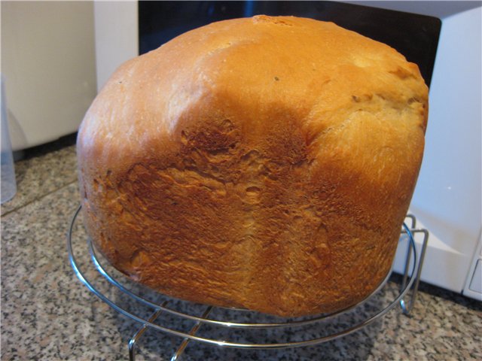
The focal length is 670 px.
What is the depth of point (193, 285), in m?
0.377
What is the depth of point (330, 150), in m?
0.334
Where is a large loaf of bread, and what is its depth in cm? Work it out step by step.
Pixel: (255, 163)
Edge pixels: (80, 190), (421, 139)
Span in the image = √((421 - 80)² + (190 - 139)²) = 345 px
Real span ≈ 18.2 cm
Distance from the camera = focal length · real span / span in the image = 670 · 18.2 / 345 = 35.3 cm
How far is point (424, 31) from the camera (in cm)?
43.2
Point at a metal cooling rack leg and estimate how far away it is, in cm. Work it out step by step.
Pixel: (416, 275)
Edge pixels: (405, 314), (422, 229)
Span in the image = √((422 - 405)² + (314 - 229)²) = 87 px
Real span ≈ 6.0 cm
Distance from the camera = focal length · real span / span in the image = 670 · 6.0 / 87 = 46.2 cm
